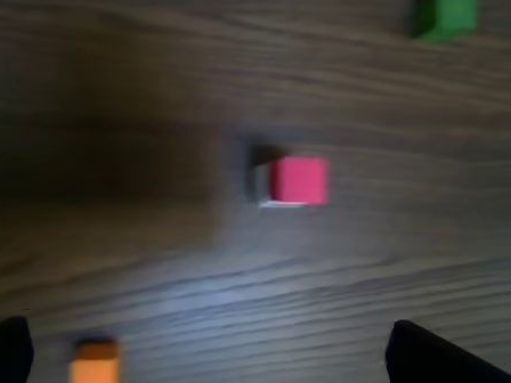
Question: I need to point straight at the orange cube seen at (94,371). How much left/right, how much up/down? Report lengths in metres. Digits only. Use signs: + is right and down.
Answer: -0.073, 0.115

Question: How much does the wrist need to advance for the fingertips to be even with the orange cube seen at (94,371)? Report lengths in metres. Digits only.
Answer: 0.080

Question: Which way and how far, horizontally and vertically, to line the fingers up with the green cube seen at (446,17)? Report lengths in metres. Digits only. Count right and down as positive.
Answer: 0.147, -0.078

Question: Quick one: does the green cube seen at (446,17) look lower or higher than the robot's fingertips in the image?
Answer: higher

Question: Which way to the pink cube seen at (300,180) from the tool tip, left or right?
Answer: right

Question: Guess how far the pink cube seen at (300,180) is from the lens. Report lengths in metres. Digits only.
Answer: 0.214

